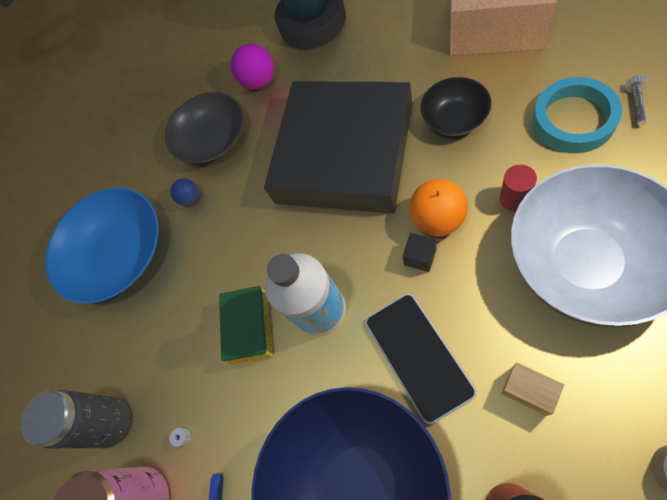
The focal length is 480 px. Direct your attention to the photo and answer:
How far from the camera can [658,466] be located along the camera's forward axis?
1.510 feet

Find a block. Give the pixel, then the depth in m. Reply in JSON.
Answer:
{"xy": [533, 389], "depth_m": 0.493}

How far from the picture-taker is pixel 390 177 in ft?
1.984

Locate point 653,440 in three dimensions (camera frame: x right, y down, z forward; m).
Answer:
(0.323, 0.193, 0.484)

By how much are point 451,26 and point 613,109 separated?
23.9cm

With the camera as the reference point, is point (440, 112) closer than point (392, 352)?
No

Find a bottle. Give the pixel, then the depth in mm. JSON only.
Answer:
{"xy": [304, 293], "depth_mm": 488}

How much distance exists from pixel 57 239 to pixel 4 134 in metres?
0.309

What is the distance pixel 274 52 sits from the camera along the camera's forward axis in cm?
79.5

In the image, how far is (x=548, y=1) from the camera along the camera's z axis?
615 millimetres

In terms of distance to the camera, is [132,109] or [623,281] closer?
[623,281]

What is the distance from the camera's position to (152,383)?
24.50 inches

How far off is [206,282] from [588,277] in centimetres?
48.2

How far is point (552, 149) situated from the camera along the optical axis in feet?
2.051

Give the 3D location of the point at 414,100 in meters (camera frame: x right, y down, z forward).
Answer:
(0.119, -0.219, 0.700)

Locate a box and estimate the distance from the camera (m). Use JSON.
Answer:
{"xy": [341, 146], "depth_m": 0.639}

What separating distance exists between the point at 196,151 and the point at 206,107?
7.6cm

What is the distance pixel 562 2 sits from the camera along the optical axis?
709 millimetres

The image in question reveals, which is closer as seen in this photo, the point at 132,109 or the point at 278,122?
the point at 278,122

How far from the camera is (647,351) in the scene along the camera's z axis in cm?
51.5
